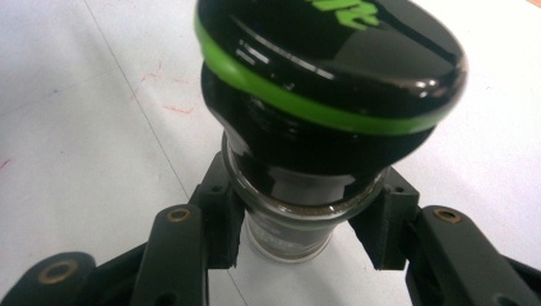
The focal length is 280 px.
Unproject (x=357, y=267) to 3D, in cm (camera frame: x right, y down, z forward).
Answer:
(4.0, 5.3, 12.7)

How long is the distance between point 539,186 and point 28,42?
33.8cm

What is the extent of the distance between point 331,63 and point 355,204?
40mm

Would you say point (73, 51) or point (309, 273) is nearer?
point (309, 273)

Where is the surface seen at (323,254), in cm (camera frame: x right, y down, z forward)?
(2.5, 4.8, 13.0)

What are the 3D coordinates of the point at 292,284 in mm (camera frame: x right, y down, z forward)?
(10, 59, 124)

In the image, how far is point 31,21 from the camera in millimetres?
213

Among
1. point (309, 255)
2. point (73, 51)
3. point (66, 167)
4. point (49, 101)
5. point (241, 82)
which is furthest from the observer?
point (73, 51)

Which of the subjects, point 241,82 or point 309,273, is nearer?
point 241,82

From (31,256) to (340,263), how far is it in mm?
145

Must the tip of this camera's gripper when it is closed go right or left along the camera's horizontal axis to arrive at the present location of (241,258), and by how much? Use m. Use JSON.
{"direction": "left", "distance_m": 0.022}

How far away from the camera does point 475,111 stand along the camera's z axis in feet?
0.553

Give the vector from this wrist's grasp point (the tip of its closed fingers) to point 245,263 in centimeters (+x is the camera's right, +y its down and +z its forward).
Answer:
(-2.0, 4.5, 1.6)

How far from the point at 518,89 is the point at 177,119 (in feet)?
0.709

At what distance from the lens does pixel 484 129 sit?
0.162m

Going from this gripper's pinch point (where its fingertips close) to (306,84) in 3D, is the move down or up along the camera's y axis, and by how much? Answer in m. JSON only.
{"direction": "up", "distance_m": 0.017}

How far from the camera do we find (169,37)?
203 mm

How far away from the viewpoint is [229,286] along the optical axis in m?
0.124

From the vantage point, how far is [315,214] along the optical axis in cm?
6.7

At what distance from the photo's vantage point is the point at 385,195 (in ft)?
0.243

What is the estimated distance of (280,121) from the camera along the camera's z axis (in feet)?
0.154

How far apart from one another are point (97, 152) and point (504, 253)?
0.215 meters

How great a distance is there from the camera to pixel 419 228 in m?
0.067

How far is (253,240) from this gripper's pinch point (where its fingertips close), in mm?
42

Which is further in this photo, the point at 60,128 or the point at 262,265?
the point at 60,128

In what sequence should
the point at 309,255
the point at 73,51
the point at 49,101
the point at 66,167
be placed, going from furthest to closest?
the point at 73,51 > the point at 49,101 > the point at 66,167 > the point at 309,255

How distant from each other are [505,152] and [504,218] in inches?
1.61
